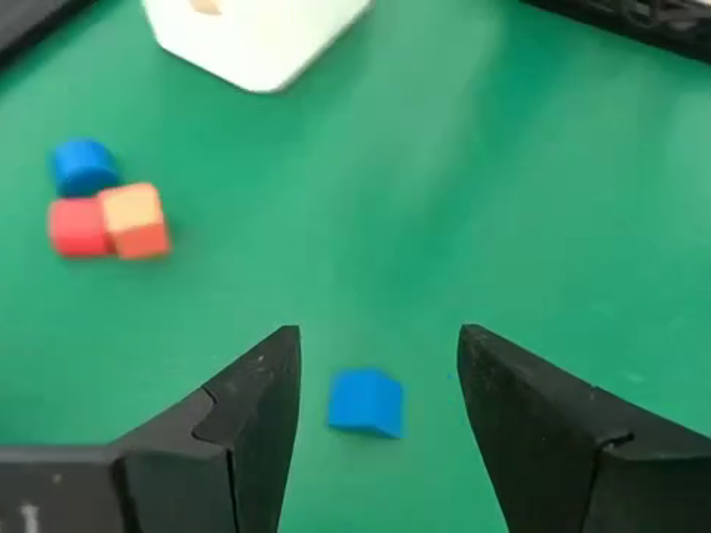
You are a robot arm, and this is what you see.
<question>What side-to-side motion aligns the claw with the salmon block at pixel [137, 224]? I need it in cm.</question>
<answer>The side offset from the fingertips to the salmon block at pixel [137, 224] works out to 12.0 centimetres left.</answer>
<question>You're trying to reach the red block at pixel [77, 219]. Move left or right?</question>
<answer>For alignment with the red block at pixel [77, 219], the direction of travel is left.</answer>
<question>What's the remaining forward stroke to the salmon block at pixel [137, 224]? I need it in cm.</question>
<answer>Counting only the direction the gripper points, the salmon block at pixel [137, 224] is ahead of the jaw tips by 16.3 centimetres.</answer>
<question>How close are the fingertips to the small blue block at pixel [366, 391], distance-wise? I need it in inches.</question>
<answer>The small blue block at pixel [366, 391] lies roughly 5.5 inches from the fingertips.</answer>
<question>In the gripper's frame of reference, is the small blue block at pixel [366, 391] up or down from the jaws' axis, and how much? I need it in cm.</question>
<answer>The TCP, moving up or down in the tool frame to center on the small blue block at pixel [366, 391], needs to go 8.5 centimetres down.</answer>
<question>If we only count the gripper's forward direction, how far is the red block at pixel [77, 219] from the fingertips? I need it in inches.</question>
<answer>Depth-wise, along the approach, the red block at pixel [77, 219] lies in front of the fingers by 6.8 inches.</answer>
